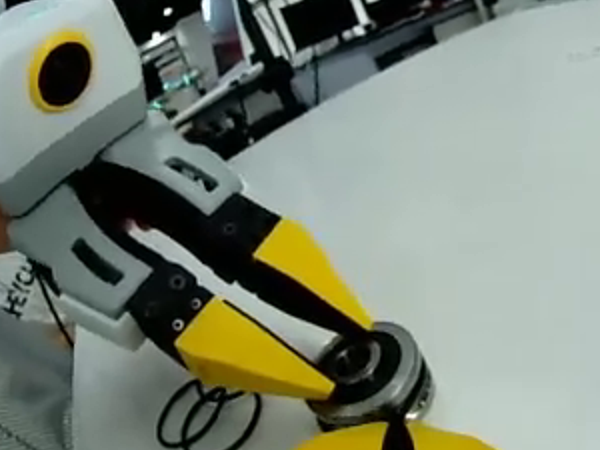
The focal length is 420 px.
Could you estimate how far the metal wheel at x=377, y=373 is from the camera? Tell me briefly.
Roughly 12.3 centimeters from the viewpoint.
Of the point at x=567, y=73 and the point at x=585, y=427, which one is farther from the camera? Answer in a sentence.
That would be the point at x=567, y=73.
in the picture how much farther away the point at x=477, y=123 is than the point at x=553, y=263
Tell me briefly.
Roughly 17.3 centimeters.
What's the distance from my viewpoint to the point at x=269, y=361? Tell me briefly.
Roughly 12.2 centimeters.
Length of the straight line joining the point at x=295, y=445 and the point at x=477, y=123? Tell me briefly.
Roughly 28.7 centimeters.
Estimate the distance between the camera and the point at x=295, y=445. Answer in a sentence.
It's 14.0 centimeters away.
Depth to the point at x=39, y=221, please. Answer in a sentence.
I'd say 13.0 centimeters.
